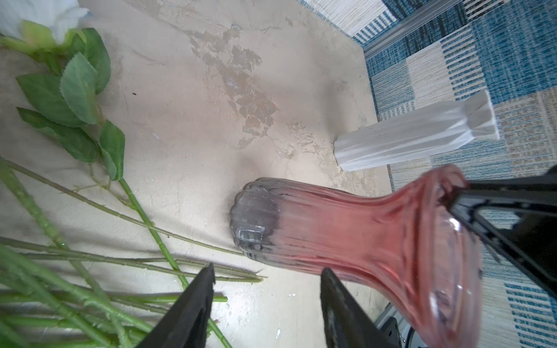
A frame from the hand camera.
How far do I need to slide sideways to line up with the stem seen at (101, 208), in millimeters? left by 155 millimeters
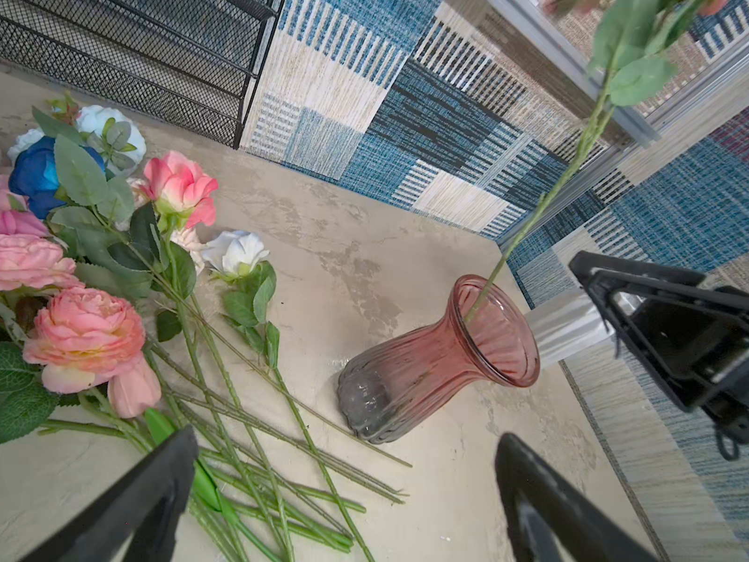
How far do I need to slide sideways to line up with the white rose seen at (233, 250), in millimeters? left by 129 millimeters
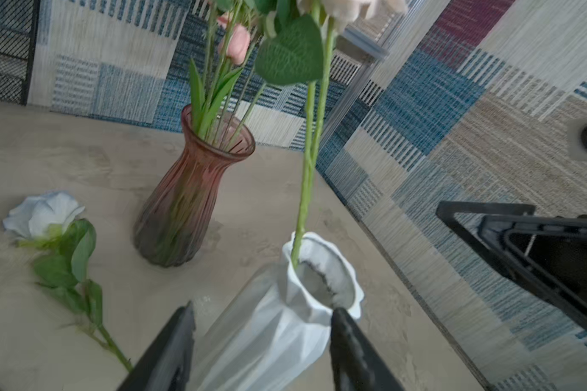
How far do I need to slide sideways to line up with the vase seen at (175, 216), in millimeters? left by 112 millimeters
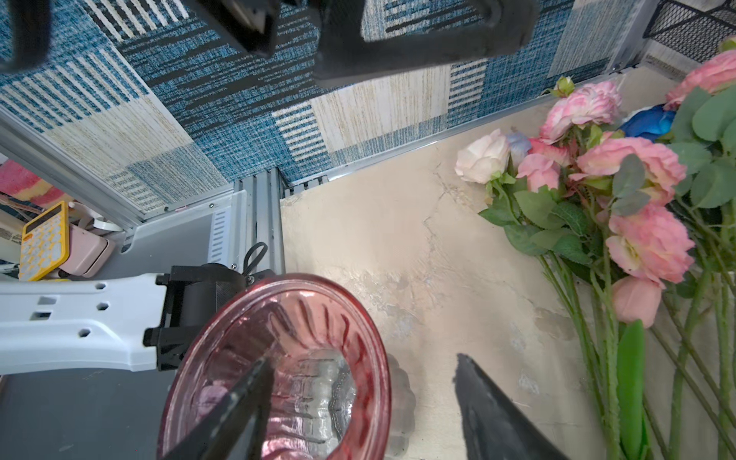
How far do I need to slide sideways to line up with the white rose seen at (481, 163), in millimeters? right by 154 millimeters
